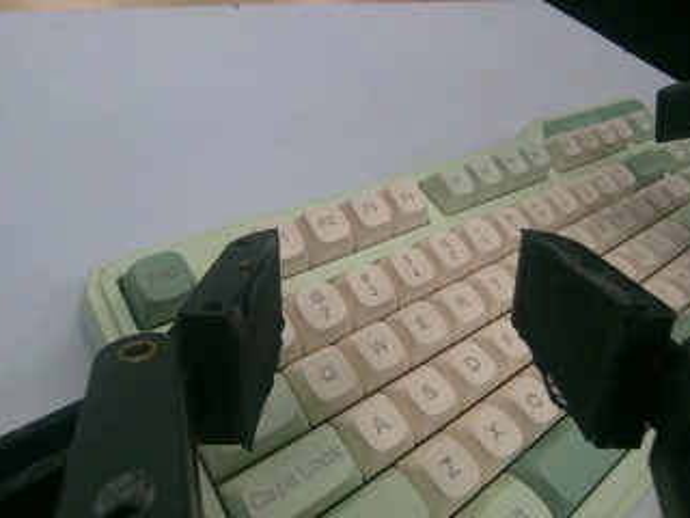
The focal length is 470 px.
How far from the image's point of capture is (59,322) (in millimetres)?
156

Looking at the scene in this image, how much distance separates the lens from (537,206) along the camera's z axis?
0.201 meters

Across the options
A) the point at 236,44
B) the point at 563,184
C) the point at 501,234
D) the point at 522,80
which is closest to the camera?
the point at 501,234

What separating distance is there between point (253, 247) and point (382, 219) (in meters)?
0.083

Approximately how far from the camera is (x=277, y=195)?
0.728 ft

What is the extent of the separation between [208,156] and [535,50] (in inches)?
13.77

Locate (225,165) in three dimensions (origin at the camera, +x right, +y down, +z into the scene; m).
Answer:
(-0.058, -0.045, 0.227)

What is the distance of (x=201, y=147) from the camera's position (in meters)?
0.232

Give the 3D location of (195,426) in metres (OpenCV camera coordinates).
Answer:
(-0.023, 0.025, 0.071)

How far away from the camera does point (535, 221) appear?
195 mm

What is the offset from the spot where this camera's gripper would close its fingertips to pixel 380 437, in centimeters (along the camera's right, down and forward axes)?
(-0.2, 4.4, 1.0)

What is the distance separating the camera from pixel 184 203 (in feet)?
0.669

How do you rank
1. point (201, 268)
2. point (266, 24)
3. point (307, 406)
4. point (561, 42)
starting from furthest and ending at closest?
point (561, 42) > point (266, 24) > point (201, 268) > point (307, 406)

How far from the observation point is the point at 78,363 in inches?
5.84

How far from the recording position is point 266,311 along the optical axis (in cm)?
8.8

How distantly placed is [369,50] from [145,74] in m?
0.166

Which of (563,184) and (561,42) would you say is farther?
(561,42)

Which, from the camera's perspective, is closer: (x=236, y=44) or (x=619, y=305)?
(x=619, y=305)

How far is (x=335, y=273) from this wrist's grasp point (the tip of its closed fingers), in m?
0.048

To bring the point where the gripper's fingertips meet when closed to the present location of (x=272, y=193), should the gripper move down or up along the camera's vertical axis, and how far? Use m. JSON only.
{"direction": "up", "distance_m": 0.033}

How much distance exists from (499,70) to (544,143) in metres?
0.174

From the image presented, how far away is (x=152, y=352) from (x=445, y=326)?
0.102 metres

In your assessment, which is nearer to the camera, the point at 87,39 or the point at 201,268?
the point at 201,268

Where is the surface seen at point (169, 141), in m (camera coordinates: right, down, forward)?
(-0.086, -0.057, 0.230)

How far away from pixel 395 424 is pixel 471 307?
53 mm

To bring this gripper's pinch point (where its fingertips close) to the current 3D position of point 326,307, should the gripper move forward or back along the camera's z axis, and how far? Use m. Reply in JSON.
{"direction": "forward", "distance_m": 0.029}

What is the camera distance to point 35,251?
0.563 feet
